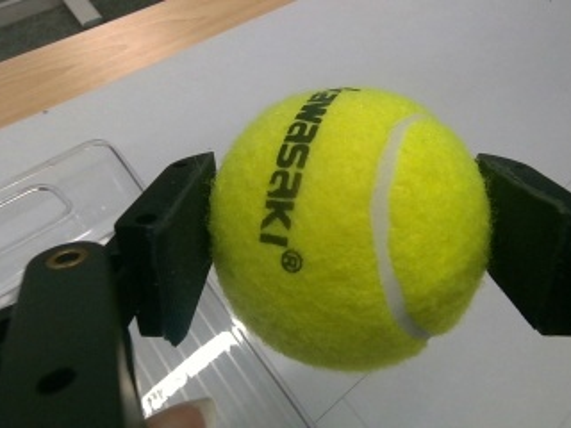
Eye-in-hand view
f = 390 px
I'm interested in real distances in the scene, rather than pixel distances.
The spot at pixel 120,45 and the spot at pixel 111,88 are 8.1 cm apart.
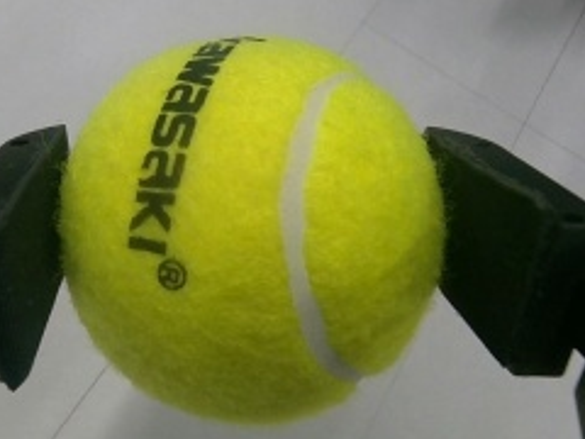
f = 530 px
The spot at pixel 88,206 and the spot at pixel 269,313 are 3.4 cm apart.
